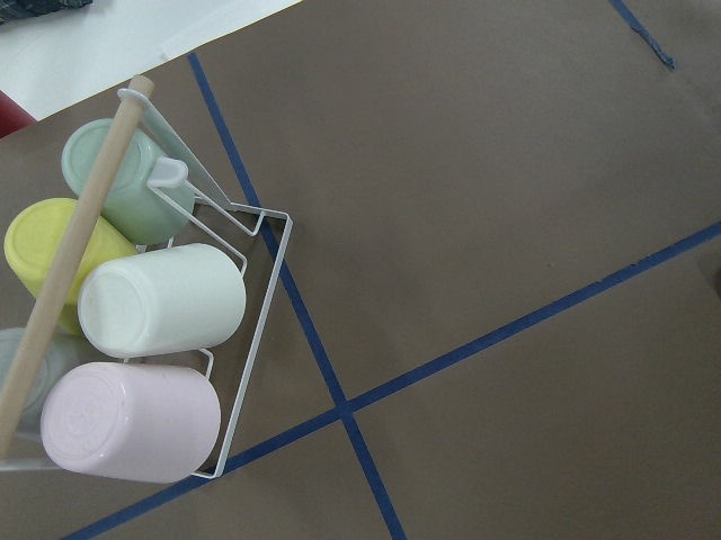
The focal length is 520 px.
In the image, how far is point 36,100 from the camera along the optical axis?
0.689 m

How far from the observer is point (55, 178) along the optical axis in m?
0.520

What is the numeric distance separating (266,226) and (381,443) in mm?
215

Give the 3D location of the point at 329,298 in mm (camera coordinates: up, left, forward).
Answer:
(-22, 27, 453)

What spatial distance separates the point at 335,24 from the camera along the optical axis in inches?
21.20

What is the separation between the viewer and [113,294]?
0.299 meters

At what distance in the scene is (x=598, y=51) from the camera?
0.496 metres

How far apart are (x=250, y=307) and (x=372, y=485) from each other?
17.9 centimetres

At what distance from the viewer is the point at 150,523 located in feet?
1.360

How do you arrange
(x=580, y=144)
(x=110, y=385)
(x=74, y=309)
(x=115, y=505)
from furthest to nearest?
(x=580, y=144), (x=115, y=505), (x=74, y=309), (x=110, y=385)

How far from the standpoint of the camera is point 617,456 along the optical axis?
39.2cm

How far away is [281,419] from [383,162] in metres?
0.245

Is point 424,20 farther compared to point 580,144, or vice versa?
point 424,20

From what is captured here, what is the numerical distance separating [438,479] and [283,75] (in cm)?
40.3

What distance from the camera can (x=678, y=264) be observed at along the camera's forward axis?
1.407ft

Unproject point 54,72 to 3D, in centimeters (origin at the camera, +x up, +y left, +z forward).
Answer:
(26.9, 41.0, 69.9)

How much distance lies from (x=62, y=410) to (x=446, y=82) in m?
0.418

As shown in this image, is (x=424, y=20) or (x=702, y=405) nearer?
(x=702, y=405)

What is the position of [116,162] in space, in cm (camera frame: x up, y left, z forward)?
(6.7, 14.7, 31.5)

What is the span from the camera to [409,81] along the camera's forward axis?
1.669ft

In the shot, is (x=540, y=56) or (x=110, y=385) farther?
(x=540, y=56)

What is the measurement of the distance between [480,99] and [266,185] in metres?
0.217

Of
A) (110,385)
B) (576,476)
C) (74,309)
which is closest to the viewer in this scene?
(110,385)
